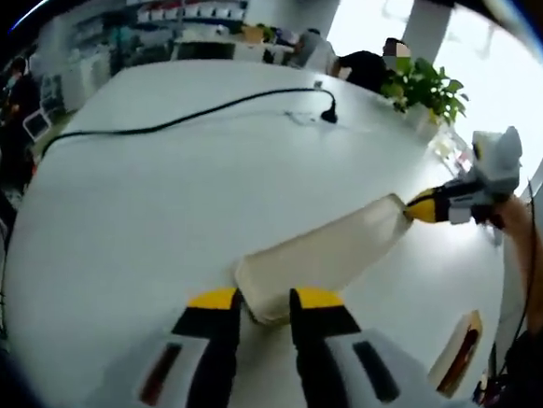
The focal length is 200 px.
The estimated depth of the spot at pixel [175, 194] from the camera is 16.1 centimetres.
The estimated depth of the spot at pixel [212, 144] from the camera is 22.0 centimetres.
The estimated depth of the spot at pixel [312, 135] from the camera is 29.5 centimetres.
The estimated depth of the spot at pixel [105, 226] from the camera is 12.0 centimetres.
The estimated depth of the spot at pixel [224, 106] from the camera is 25.7 centimetres.
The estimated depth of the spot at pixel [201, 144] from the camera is 21.7 centimetres.
